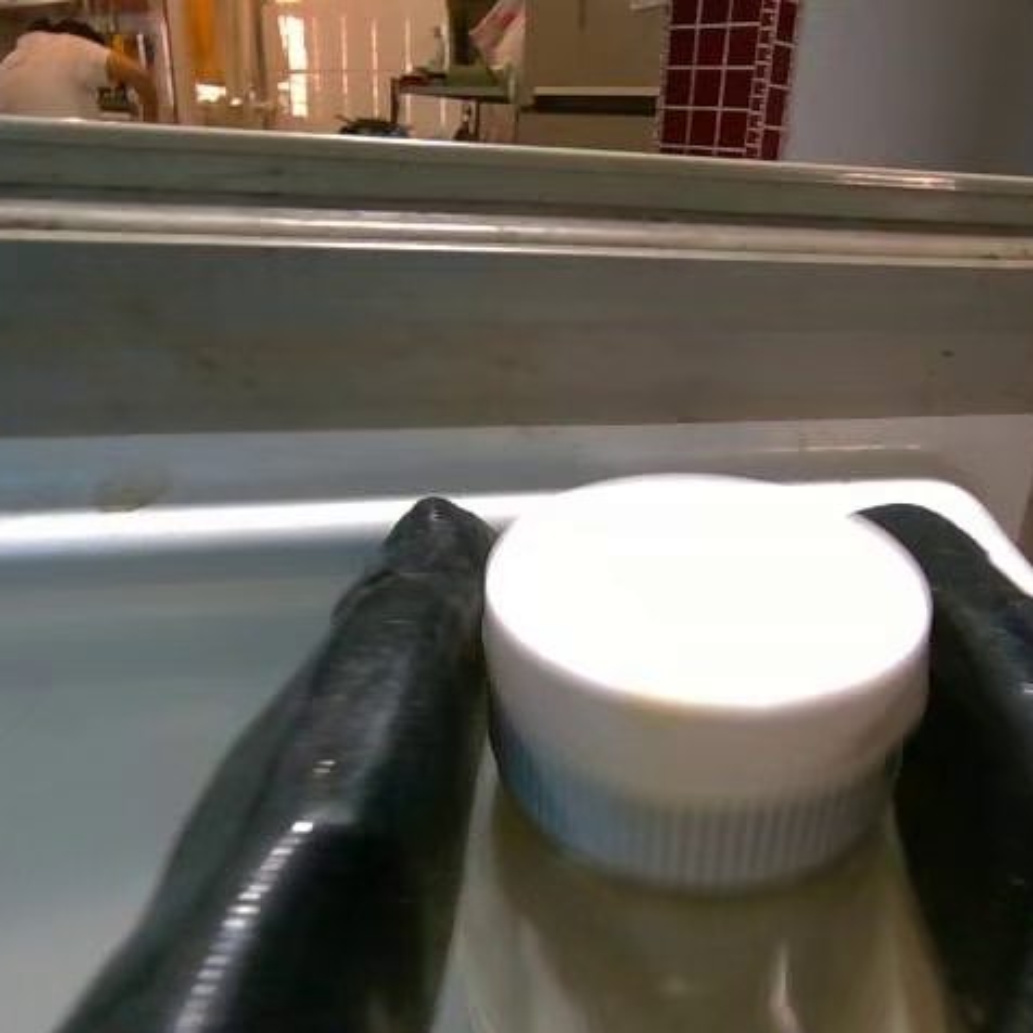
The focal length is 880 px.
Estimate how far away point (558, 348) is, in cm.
13.7
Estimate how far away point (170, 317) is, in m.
0.12
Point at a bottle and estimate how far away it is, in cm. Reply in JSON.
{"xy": [706, 654], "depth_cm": 6.6}
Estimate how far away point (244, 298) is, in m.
0.12
